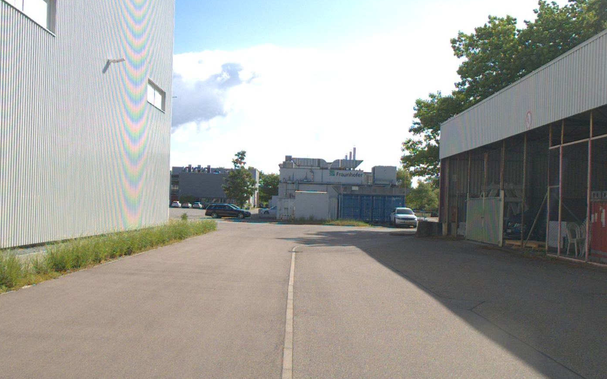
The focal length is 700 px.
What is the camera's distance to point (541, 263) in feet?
61.8

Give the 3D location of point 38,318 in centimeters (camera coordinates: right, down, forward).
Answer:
(-329, 153, 864)

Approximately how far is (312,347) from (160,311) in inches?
111

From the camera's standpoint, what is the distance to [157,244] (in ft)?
70.7

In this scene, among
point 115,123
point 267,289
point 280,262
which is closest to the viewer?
point 267,289

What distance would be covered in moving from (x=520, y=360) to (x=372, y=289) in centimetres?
602

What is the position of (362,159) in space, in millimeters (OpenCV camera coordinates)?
(6065, -2935, 72299)

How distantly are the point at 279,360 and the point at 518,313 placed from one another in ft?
14.7

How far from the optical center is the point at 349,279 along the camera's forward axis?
574 inches

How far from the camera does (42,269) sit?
40.4ft

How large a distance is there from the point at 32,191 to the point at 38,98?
2306 mm

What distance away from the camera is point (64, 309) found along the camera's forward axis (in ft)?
30.6

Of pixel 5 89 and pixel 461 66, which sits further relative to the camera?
pixel 461 66

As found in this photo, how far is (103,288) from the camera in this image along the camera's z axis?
1161 cm

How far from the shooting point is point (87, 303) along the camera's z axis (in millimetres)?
10040

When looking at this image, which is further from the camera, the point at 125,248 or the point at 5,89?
the point at 125,248

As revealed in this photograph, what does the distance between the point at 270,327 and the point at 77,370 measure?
313 cm

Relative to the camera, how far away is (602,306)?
1080 centimetres

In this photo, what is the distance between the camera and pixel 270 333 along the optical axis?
8600 millimetres

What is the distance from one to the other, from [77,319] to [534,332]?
5.65m

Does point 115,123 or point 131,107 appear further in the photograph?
point 131,107

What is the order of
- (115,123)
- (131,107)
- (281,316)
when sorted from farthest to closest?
(131,107), (115,123), (281,316)

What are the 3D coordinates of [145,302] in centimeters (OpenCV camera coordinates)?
(-237, 162, 1044)
